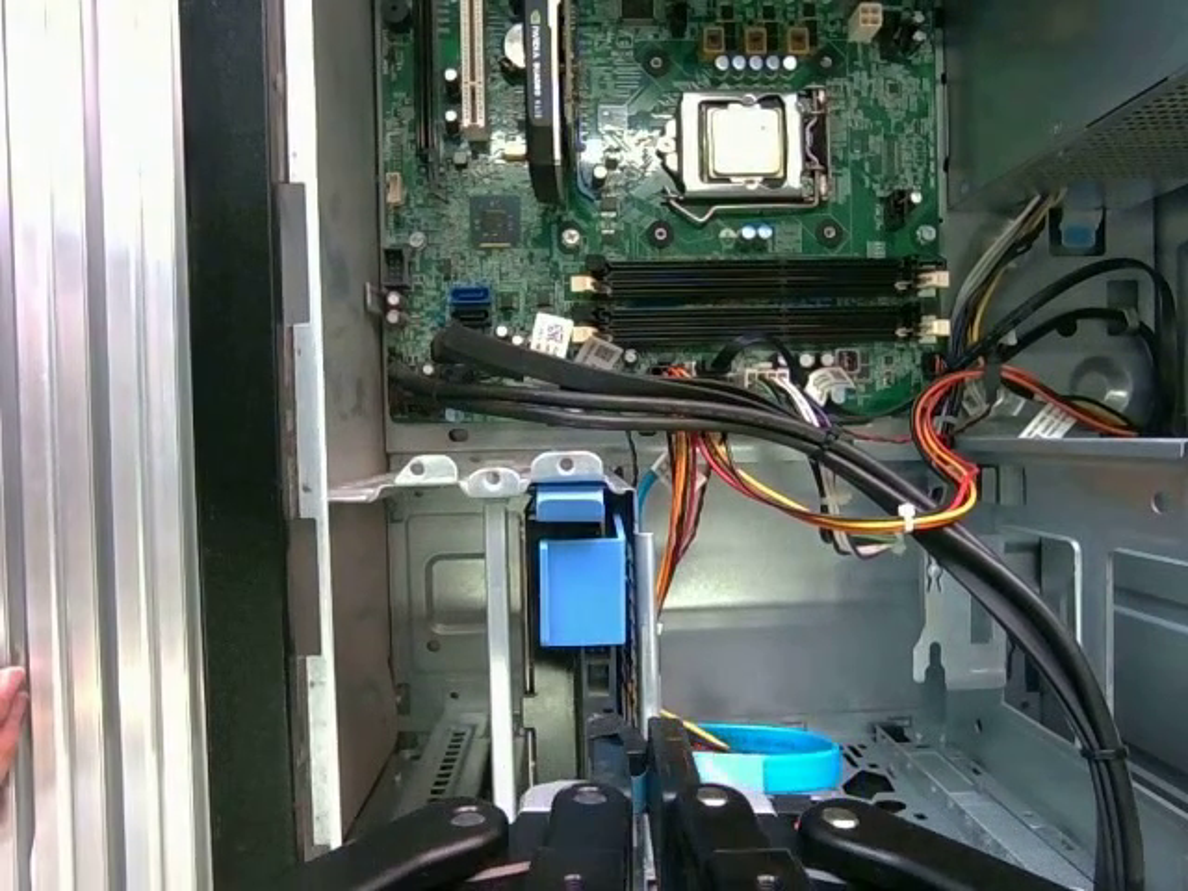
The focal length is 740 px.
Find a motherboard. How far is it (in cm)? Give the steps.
Pixel: (641, 186)
Edges: (385, 206), (940, 206)
Size in the image = 940 - 385 = 555 px
Real size ~ 24.3 cm
Distance = focal length * real size / size in the image = 740 * 24.3 / 555 = 32.4 cm
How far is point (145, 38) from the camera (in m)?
0.33
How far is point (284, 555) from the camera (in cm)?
16.2
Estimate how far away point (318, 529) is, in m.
0.17
